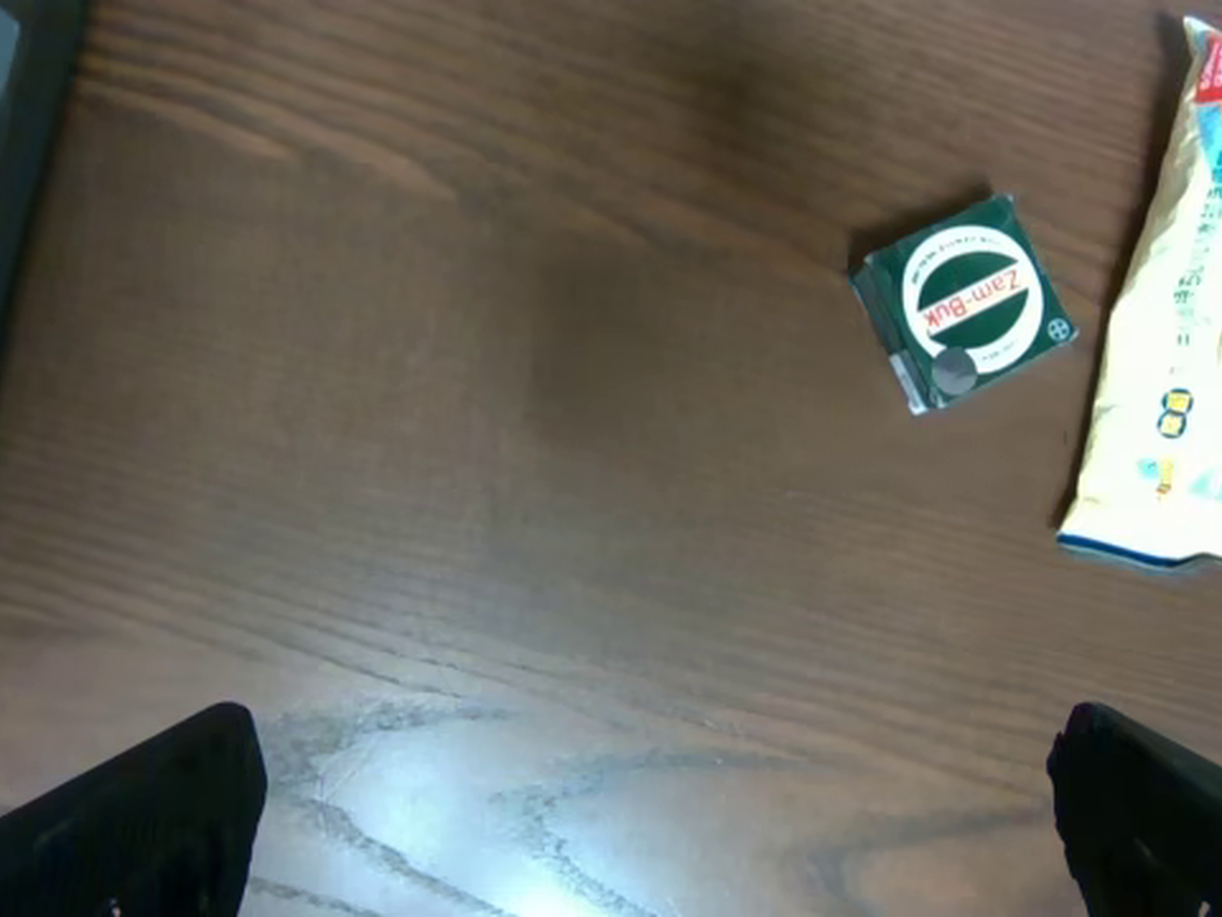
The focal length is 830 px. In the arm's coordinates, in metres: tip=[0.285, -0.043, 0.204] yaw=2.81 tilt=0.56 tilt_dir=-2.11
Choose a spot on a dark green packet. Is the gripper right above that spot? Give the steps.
Dark green packet: pixel (958, 294)
Going straight down, the gripper lands at: (571, 604)
Offset right in the picture ≈ 0.137 m
Offset up in the picture ≈ 0.115 m
Picture right, in the arm's axes = (cos(yaw), sin(yaw)) = (cos(2.81), sin(2.81)) = (-0.946, 0.326)
Picture up, in the arm's axes = (-sin(yaw), cos(yaw)) = (-0.326, -0.946)
Move = offset right × picture right + offset up × picture up = 0.137 × (-0.946, 0.326) + 0.115 × (-0.326, -0.946) = (-0.167, -0.064) m
Goal = tip + move = (0.285, -0.043) + (-0.167, -0.064) = (0.118, -0.107) m
Length of the move = √((-0.167)² + (-0.064)²) = 0.179 m
Lined up (within 0.02 m)? 0.179 ≥ 0.02, so no
